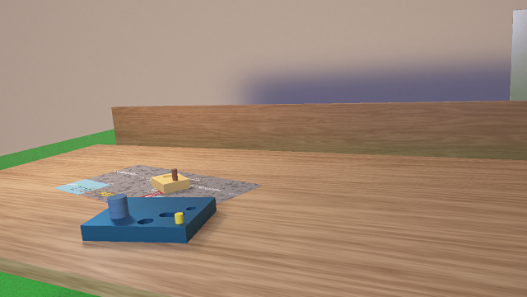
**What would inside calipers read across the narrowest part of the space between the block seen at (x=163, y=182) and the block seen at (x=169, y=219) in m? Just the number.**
0.107

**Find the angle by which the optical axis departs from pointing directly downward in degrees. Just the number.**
78

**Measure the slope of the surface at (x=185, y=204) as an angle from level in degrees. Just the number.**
2

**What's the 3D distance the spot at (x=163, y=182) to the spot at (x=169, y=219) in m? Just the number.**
0.273

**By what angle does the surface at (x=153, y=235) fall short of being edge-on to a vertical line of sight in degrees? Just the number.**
0

